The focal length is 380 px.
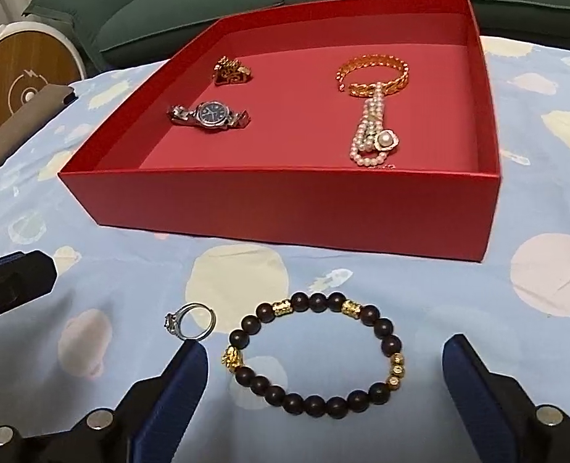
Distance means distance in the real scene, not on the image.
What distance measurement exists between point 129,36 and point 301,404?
122.2 cm

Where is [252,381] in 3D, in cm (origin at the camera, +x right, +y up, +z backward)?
(-1.4, -5.8, -14.0)

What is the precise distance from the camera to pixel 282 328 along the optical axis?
0.514ft

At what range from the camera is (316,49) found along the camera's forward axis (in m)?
0.333

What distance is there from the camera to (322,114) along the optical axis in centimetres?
25.4

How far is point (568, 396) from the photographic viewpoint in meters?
0.100

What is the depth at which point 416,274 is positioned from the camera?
154mm

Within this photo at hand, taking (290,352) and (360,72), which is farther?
(360,72)

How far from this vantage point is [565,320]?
11.8 centimetres

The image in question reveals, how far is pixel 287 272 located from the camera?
6.86 inches

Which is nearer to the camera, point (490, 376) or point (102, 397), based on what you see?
point (490, 376)

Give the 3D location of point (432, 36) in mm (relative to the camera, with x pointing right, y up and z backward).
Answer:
(126, 174, -286)

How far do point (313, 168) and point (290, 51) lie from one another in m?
0.257

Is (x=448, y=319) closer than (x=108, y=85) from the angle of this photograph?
Yes

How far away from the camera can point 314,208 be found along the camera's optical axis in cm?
15.6

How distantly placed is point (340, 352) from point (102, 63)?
4.509 feet

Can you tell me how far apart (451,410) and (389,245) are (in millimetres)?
74

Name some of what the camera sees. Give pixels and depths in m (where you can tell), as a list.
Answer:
- red box (284, 208): 0.162 m
- beaded bracelet (316, 353)
